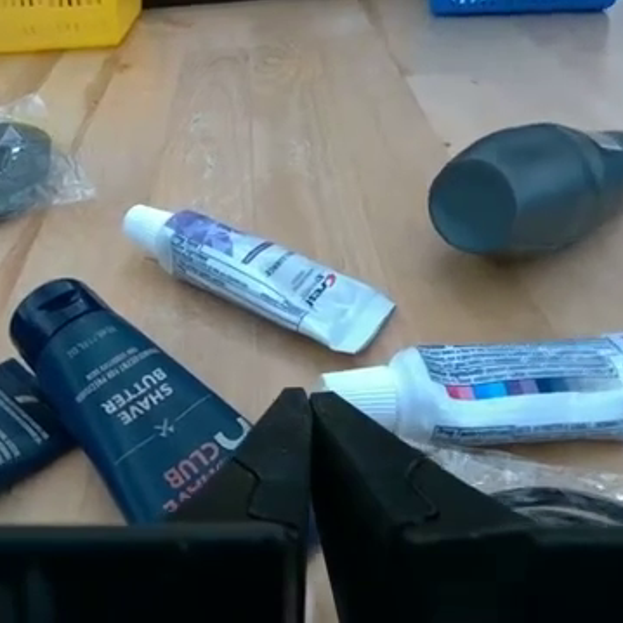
Operator: For the next grasp on the dark-grey bottle, shift left or shift right?
Robot: Right
Operator: In the image seen by the wrist camera, must the arm shift upward or downward to aim at the dark-grey bottle?
Robot: Up
Operator: How far in the gripper's pointing direction does the dark-grey bottle lie beyond the fingertips? Roughly is fine.
Robot: About 83mm
